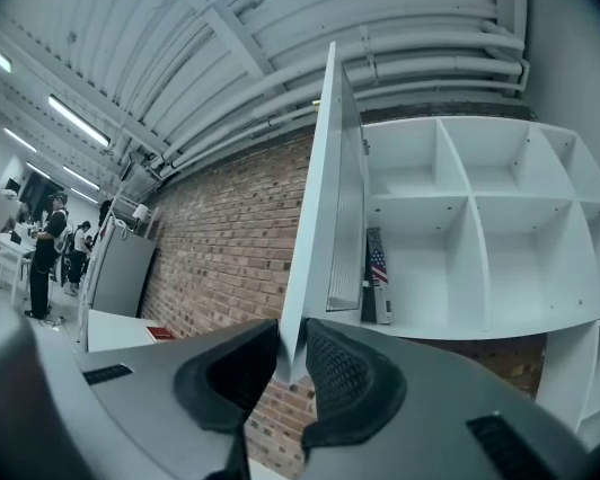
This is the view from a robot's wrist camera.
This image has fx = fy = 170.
Could you estimate how far the cabinet door located at (323, 175) is from the camera? Measure in m. Just the number.
0.13
Which is farther out, the surface at (147, 189) or the surface at (291, 88)?
surface at (147, 189)
Estimate, in the real 3D scene, the distance from the cabinet door located at (323, 175) to the surface at (147, 189). Measure in m. Just the number.
4.04
Which of the surface at (187, 170) and the surface at (225, 204) is at the front, depth-wise?
surface at (225, 204)
